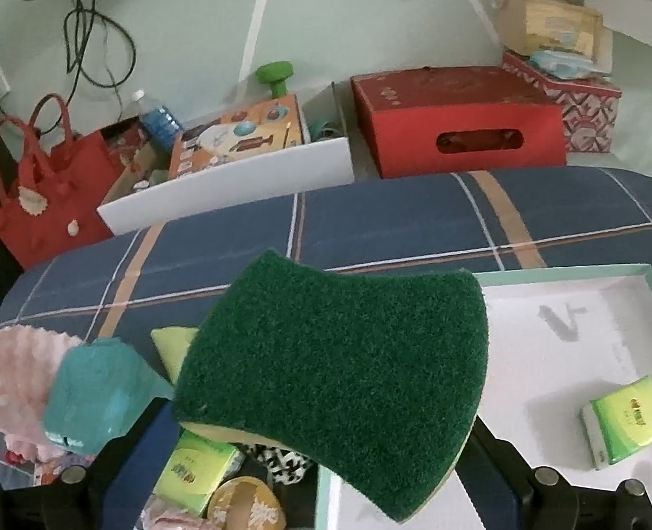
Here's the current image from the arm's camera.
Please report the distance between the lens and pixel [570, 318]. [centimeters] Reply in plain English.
Pixel [570, 318] sits 23.6 centimetres from the camera.
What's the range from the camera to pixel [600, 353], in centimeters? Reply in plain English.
The range from the camera to pixel [600, 353] is 20.9 centimetres.
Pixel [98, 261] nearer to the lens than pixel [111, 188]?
Yes
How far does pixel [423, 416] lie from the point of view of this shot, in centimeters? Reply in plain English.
Judging by eye, pixel [423, 416] is 8.1 centimetres from the camera.
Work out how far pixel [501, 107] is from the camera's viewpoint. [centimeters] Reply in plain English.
The camera's distance to pixel [501, 107] comes out to 46.0 centimetres.
